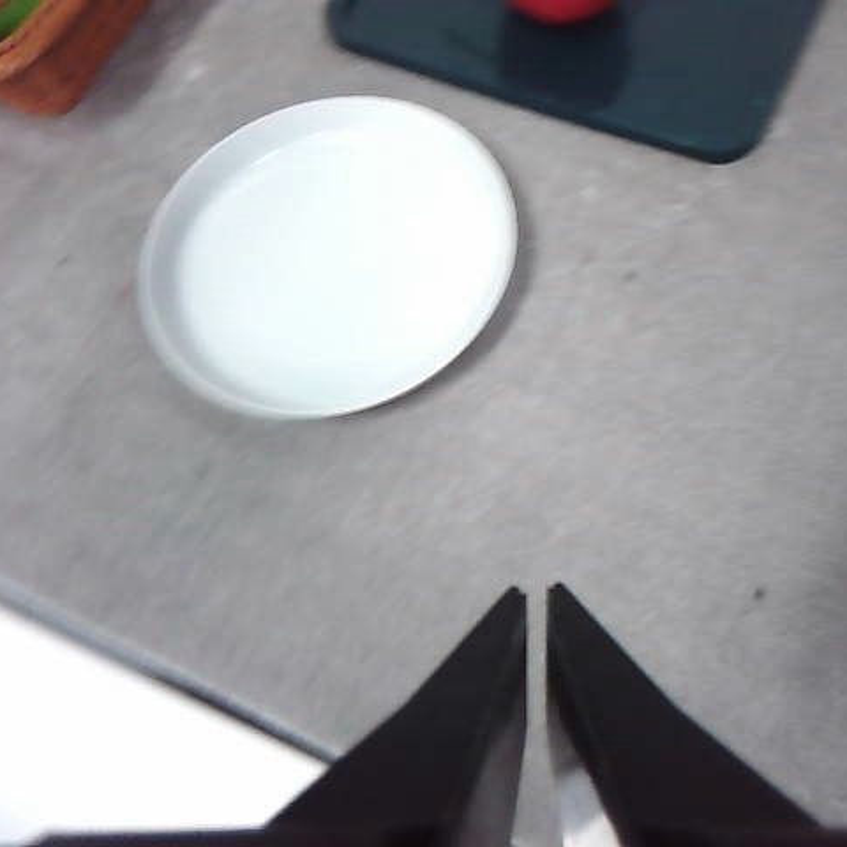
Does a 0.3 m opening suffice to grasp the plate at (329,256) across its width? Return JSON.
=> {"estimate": true}
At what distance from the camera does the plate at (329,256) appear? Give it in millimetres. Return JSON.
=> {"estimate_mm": 412}
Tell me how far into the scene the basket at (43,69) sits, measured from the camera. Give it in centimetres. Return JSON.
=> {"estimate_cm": 42.9}
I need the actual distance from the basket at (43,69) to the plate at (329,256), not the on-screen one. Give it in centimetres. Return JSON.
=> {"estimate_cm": 19.1}
